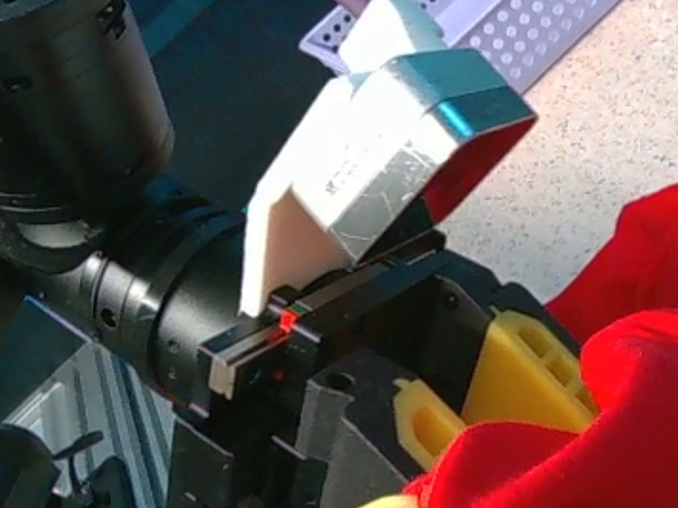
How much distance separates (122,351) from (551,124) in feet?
1.392

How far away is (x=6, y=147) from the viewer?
183 mm

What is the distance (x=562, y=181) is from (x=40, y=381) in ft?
1.918

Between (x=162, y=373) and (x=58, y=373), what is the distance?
64.7 cm

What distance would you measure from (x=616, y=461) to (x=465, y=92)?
0.087 m

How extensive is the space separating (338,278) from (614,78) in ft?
1.405

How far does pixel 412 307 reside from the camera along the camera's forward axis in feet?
0.658

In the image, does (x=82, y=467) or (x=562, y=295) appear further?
(x=82, y=467)

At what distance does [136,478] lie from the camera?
0.590m

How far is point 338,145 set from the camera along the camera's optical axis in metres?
0.160

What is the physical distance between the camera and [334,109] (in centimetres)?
15.9

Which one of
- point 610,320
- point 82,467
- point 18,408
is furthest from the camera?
point 18,408

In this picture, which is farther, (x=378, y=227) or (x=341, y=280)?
(x=341, y=280)

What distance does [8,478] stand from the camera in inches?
18.33

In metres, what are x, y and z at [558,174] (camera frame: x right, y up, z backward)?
(0.156, 0.057, -0.516)

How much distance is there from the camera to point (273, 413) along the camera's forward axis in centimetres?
18.2

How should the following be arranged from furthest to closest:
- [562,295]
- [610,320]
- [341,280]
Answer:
[562,295] > [610,320] > [341,280]

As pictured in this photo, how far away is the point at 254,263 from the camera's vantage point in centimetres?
18.7

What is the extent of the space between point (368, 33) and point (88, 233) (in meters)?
0.094

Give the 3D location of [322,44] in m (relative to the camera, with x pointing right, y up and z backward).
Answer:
(-0.015, 0.215, -0.774)

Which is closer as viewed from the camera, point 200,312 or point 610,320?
point 200,312

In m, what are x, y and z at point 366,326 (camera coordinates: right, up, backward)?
(0.007, -0.018, -0.185)

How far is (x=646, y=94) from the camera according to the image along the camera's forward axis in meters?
0.511
